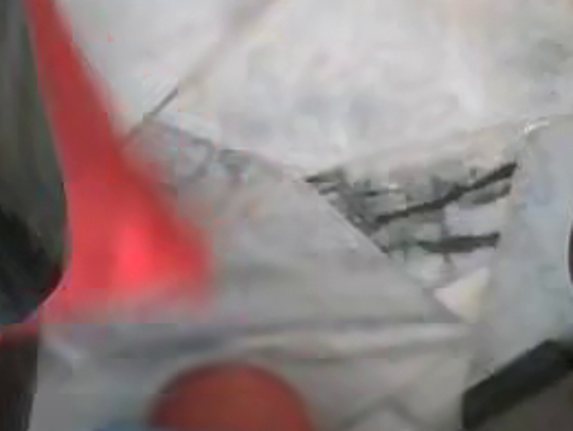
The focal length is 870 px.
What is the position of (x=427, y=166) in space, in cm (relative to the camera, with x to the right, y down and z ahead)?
(13.7, -4.7, 86.6)

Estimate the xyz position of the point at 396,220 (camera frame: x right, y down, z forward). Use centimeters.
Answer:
(11.1, 0.7, 89.5)

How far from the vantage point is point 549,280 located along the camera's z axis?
0.935 metres

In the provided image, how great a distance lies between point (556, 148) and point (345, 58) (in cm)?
22.8

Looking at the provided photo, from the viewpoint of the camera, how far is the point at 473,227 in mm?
900

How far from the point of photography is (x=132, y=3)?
0.779m

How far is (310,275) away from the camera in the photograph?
0.925 metres

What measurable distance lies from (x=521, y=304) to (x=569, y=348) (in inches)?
3.30

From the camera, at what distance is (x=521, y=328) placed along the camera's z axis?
3.172ft

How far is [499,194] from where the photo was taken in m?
0.883

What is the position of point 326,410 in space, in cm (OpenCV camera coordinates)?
(4.6, 23.3, 102.2)

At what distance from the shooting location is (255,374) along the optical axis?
3.168ft

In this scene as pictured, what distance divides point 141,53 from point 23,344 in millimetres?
303

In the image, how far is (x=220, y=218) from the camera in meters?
0.888

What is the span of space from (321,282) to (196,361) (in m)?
0.176

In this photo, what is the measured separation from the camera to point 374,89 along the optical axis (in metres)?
0.825
